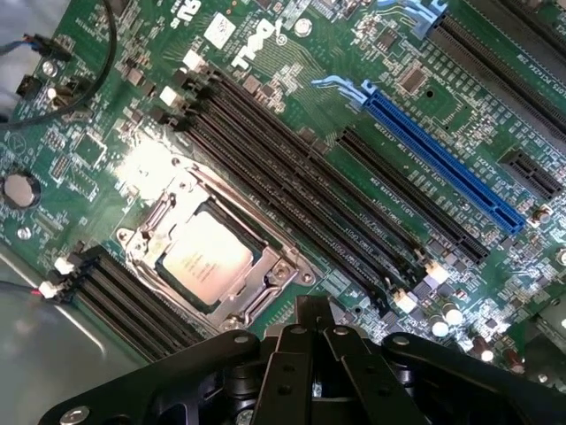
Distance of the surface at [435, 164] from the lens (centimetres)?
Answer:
about 15 centimetres
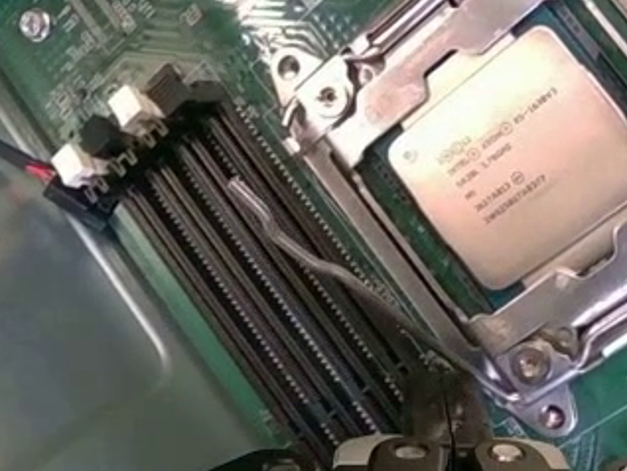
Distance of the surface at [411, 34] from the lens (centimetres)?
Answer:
about 16 centimetres
